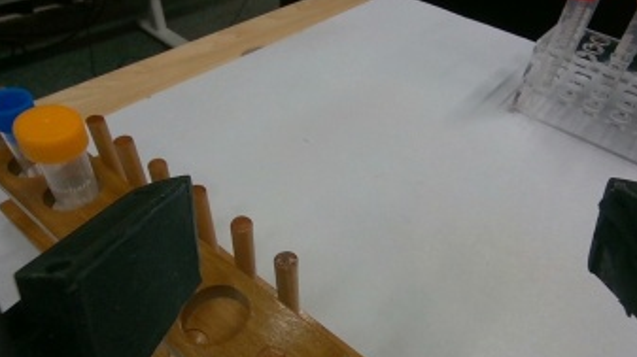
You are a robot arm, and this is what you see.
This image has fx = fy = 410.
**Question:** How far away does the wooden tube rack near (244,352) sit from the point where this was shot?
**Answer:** It's 5.2 in away.

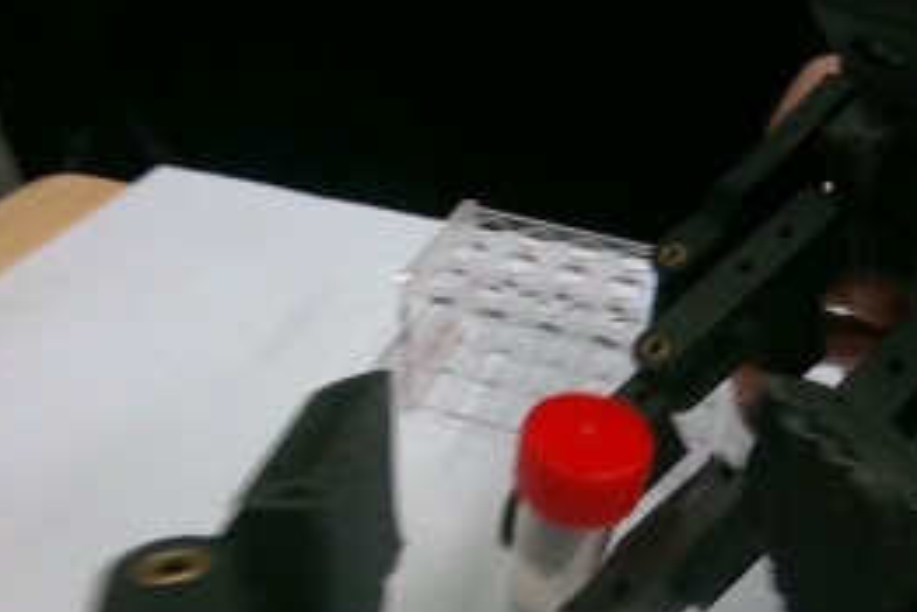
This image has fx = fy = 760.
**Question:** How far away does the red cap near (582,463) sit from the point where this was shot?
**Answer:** It's 4.6 in away.

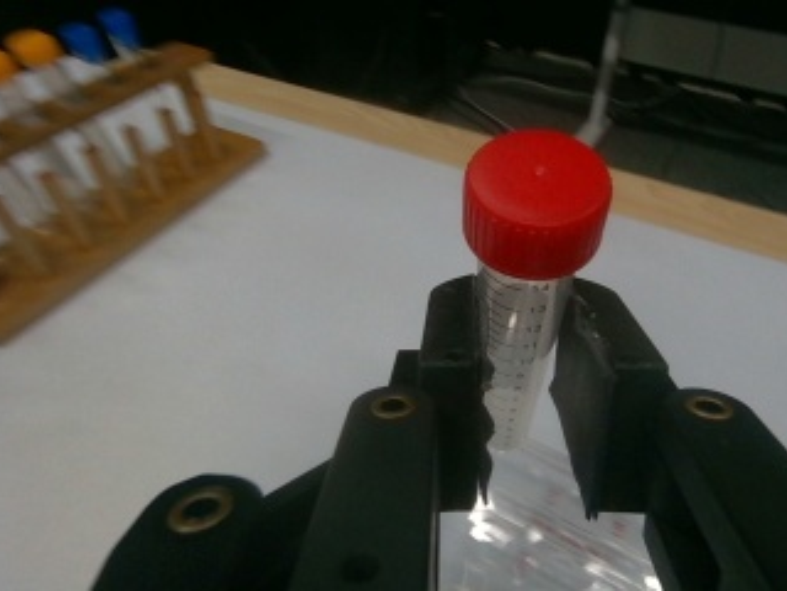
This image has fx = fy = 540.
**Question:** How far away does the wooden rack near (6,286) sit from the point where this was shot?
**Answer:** It's 12.7 in away.

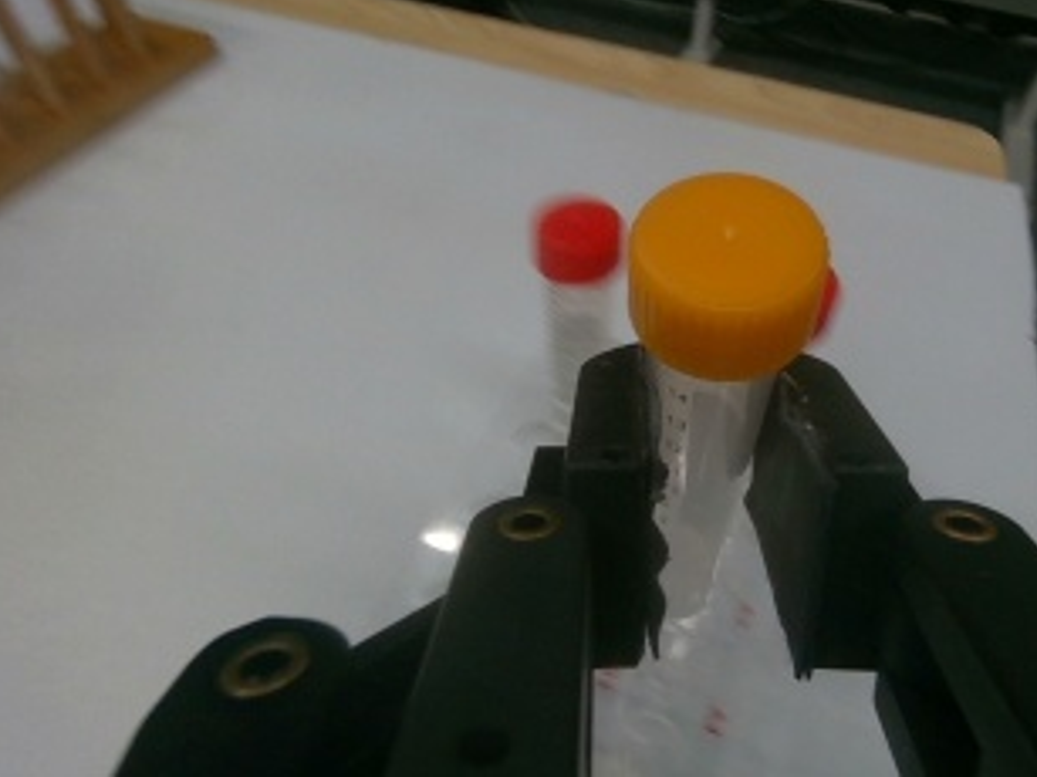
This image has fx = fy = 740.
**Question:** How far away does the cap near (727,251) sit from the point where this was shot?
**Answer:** It's 2.4 in away.

